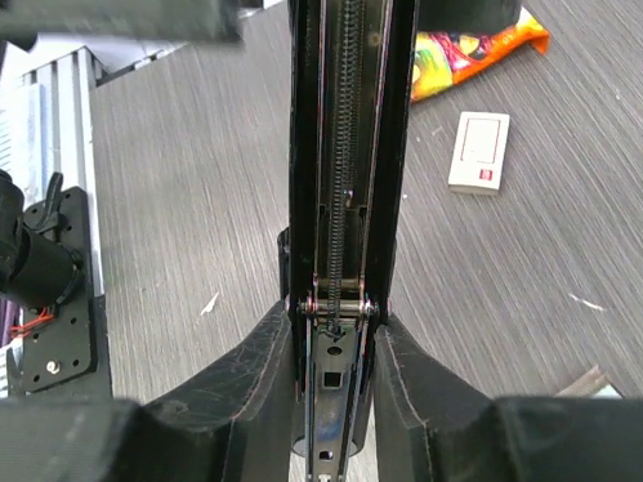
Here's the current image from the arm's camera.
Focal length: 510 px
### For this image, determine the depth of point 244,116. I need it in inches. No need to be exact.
20

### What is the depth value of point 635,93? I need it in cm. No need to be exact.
39

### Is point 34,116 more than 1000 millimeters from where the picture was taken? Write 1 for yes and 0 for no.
0

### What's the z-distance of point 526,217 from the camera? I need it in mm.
376

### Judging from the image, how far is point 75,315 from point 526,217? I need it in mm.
392

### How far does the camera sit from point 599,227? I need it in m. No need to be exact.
0.36

